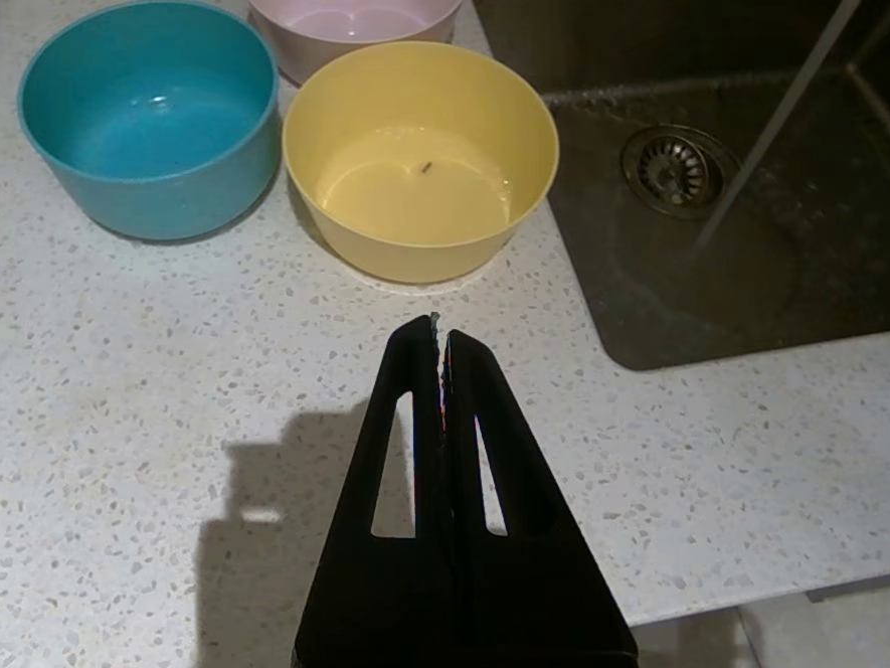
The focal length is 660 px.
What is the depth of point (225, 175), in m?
0.283
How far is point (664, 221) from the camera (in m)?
0.332
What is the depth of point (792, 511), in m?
0.268
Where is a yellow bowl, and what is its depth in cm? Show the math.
Location: (419, 161)
Edges: (332, 249), (493, 60)
Size in the image = √((493 − 332)² + (249 − 60)²) = 248 px
Physical size ≈ 11.9 cm
Distance = focal length × physical size ÷ size in the image = 660 × 11.9 ÷ 248 = 31.7 cm
